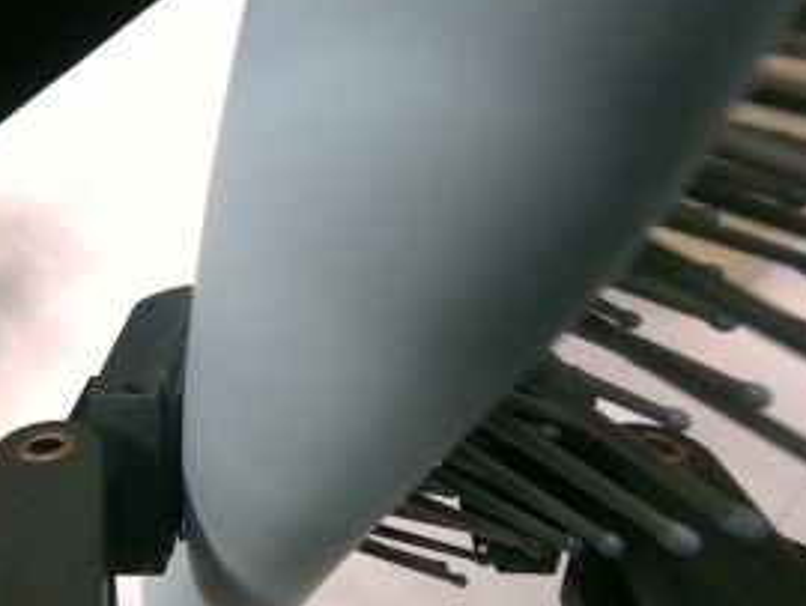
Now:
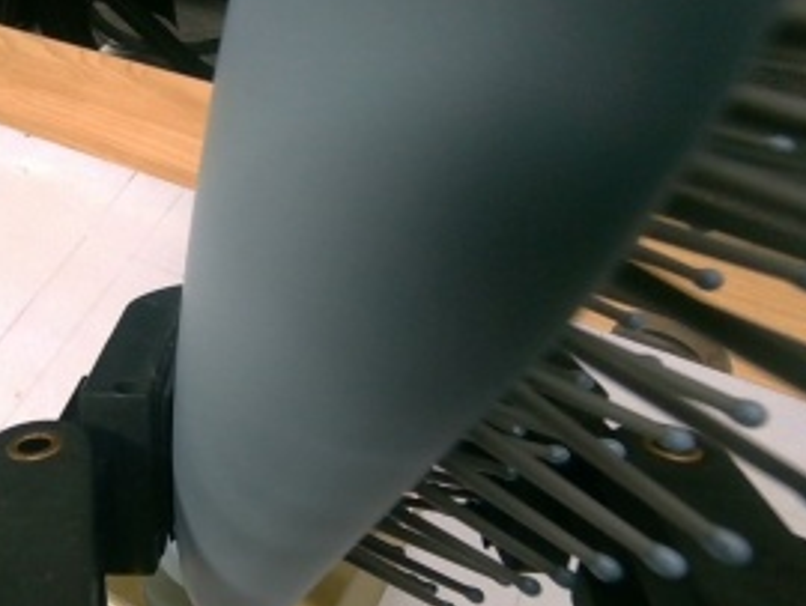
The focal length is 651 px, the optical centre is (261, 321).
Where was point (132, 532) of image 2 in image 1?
on the gripper
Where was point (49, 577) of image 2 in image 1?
on the gripper
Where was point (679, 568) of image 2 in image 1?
on the gripper
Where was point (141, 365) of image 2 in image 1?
on the gripper
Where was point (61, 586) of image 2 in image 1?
on the gripper
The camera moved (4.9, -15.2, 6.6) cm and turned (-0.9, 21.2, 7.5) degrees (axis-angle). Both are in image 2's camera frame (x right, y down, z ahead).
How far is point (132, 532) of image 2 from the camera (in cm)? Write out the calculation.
Match in image 1: it moves with the camera, so can't triangulate
Estimated depth ≈ 8.0 cm
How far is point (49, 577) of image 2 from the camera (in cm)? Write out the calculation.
Match in image 1: it moves with the camera, so can't triangulate
Estimated depth ≈ 5.6 cm
